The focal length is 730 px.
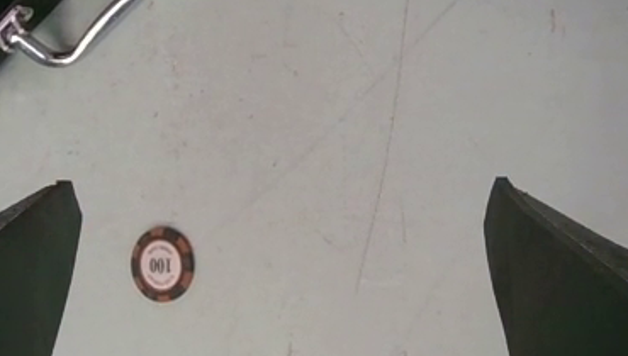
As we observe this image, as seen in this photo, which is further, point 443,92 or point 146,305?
point 146,305

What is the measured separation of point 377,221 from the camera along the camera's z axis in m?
0.35

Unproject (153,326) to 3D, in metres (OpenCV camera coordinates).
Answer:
(-0.088, 0.080, 0.403)

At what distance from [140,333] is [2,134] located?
15.6 cm

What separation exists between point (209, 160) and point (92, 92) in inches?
3.55

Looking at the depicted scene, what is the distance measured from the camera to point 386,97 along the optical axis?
1.147ft

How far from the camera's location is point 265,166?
37.5 cm

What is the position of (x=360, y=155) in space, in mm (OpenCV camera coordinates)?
(22, -12, 355)

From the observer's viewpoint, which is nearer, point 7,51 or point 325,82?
point 325,82

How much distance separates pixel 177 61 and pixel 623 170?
0.757 ft

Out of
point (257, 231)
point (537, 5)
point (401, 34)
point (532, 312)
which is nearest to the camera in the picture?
point (532, 312)

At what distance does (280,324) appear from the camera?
37.2cm

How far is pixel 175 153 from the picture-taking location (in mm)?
398

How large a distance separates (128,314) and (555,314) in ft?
1.09

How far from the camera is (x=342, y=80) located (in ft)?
1.18

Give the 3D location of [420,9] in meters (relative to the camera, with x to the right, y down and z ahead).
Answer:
(0.050, -0.080, 0.343)

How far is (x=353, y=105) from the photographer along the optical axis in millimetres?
357

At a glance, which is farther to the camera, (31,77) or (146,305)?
(31,77)

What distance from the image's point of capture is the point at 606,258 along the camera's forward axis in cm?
10.4

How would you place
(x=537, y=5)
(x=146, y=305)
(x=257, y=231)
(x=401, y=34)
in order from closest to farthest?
(x=537, y=5) < (x=401, y=34) < (x=257, y=231) < (x=146, y=305)

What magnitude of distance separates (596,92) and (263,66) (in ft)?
0.53

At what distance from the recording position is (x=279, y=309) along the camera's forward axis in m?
0.37

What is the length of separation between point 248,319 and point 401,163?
4.46 inches
